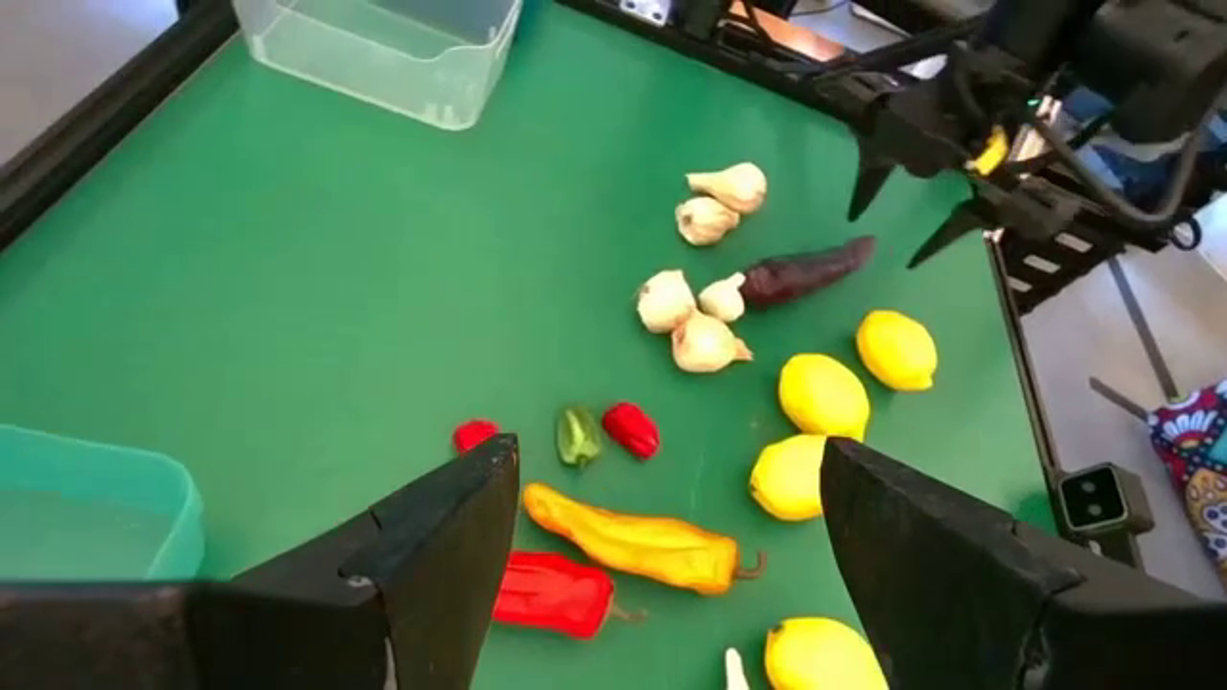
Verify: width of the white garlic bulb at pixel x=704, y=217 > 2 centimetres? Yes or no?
Yes.

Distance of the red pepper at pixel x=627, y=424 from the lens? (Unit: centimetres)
38.3 centimetres.

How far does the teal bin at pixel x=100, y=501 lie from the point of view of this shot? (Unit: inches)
11.2 inches.

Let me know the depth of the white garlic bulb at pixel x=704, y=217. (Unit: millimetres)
496 millimetres.

